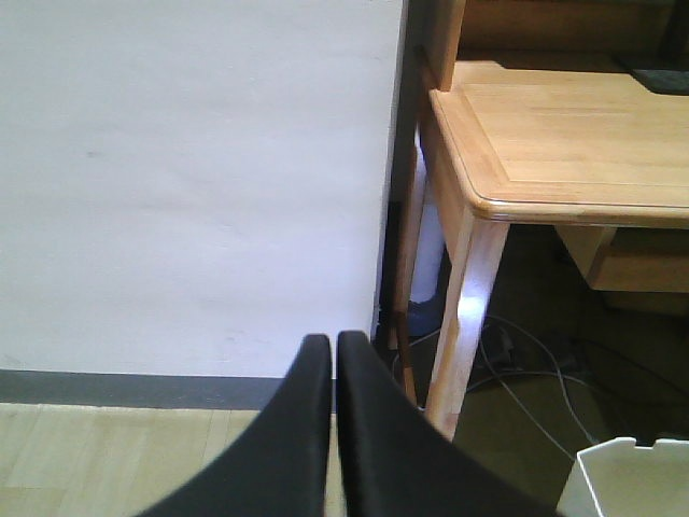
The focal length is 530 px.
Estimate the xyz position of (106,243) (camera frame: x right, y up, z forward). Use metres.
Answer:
(-0.395, -0.015, 0.931)

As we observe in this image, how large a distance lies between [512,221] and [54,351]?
0.975m

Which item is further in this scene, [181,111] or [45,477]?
[45,477]

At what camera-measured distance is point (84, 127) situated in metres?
0.804

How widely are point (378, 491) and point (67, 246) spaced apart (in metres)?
0.992

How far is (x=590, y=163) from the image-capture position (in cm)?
59.3

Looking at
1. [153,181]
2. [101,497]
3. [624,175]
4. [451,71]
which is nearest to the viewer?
[624,175]

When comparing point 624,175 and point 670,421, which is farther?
point 670,421

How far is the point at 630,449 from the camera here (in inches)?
24.74

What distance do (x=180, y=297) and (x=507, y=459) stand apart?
76.1cm

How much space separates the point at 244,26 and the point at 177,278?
1.551 ft

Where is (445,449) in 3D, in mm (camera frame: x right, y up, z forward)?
(15, -29, 73)

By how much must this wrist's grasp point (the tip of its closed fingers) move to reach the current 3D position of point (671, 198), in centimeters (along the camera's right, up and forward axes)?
(33.5, 6.7, 41.3)

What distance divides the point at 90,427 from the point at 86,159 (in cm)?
61.3

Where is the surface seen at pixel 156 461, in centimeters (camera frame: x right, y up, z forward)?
(-35.2, -45.2, 107.2)

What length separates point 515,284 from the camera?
1610mm

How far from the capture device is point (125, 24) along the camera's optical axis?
0.716 metres

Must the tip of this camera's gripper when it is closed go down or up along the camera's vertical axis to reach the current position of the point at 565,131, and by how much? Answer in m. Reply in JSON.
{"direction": "up", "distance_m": 0.158}

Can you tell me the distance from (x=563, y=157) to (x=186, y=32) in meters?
0.506

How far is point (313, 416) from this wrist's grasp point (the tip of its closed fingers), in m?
0.038

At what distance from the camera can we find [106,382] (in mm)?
1138

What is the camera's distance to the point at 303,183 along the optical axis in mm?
855

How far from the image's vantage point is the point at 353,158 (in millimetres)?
828

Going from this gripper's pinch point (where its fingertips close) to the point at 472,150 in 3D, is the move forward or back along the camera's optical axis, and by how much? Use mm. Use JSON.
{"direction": "forward", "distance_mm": 495}

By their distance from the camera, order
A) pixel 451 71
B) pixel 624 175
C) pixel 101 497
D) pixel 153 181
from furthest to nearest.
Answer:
pixel 101 497
pixel 153 181
pixel 451 71
pixel 624 175

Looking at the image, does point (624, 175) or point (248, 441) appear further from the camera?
point (624, 175)

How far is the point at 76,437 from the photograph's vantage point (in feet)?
3.649
